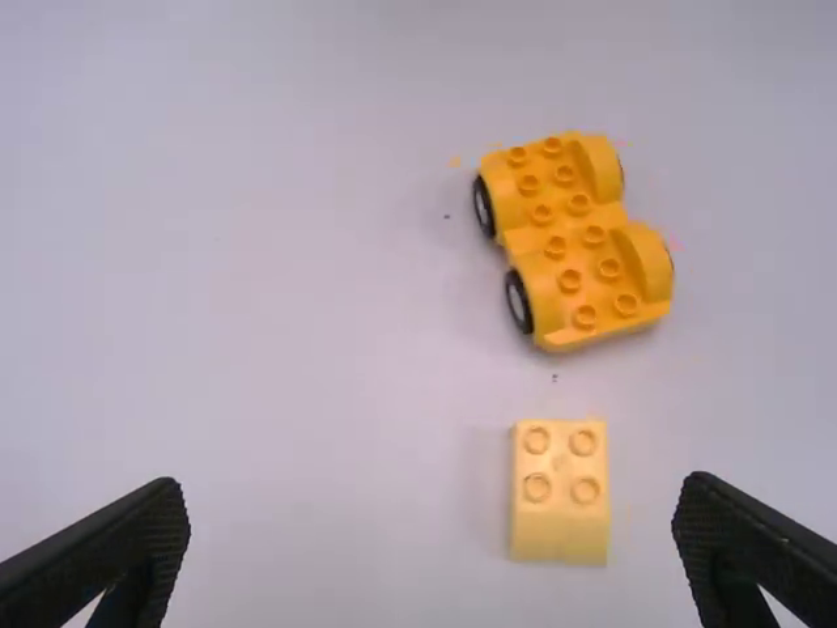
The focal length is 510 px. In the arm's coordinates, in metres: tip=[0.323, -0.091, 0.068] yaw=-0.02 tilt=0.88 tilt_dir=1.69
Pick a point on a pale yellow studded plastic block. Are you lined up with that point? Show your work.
Pale yellow studded plastic block: at (559, 489)
Going straight down, the gripper lands at: (477, 522)
Gap right in the picture ~ 0.029 m
Gap up in the picture ~ 0.010 m
Picture right, in the arm's axes = (cos(yaw), sin(yaw)) = (cos(-0.02), sin(-0.02)) = (1.000, -0.020)
Picture up, in the arm's axes = (-sin(yaw), cos(yaw)) = (0.020, 1.000)
Move = gap right * picture right + gap up * picture up = 0.029 * (1.000, -0.020) + 0.010 * (0.020, 1.000) = (0.029, 0.009) m
New position = tip + move = (0.323, -0.091) + (0.029, 0.009) = (0.352, -0.082) m
Distance to move = sqrt(0.029**2 + 0.009**2) = 0.030 m
Lined up (within 0.02 m)? 0.030 >= 0.02, so no
